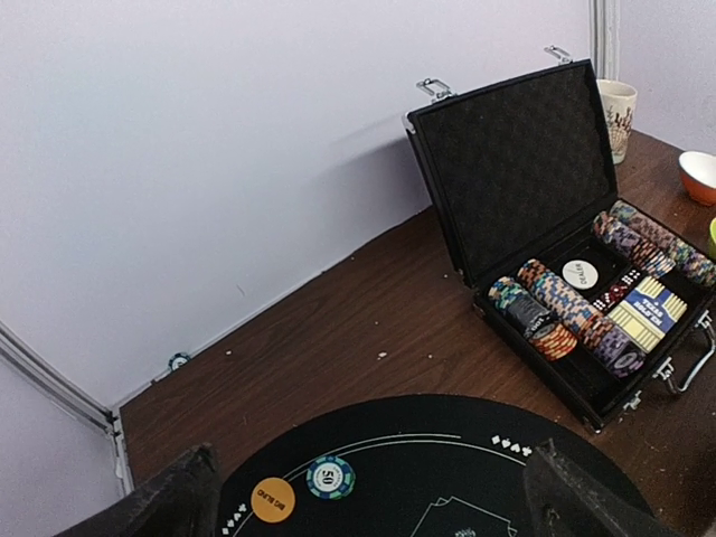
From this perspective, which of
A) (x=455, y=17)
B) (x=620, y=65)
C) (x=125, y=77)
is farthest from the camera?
(x=620, y=65)

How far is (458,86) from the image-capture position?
524mm

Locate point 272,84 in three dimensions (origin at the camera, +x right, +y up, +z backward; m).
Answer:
(-0.111, 0.225, -0.386)

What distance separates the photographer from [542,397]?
13.44 inches

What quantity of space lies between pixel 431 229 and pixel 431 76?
9.11 inches

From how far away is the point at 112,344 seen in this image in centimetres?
43.0

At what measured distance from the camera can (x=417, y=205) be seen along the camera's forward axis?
0.60 metres

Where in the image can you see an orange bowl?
(699, 175)

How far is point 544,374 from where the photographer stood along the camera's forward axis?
342 mm

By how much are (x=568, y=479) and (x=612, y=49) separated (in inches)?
36.93

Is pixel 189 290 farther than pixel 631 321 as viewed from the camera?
Yes

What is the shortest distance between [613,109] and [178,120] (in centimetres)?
64.4

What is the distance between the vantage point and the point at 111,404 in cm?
47.1

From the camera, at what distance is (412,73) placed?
473mm

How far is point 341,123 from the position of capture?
1.515 ft

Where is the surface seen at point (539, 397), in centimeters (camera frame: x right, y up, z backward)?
(17.3, -12.0, -34.2)

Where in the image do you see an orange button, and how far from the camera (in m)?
[271,499], 0.324 m

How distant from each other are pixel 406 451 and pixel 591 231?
0.36 meters

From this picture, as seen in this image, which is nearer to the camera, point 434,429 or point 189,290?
point 434,429
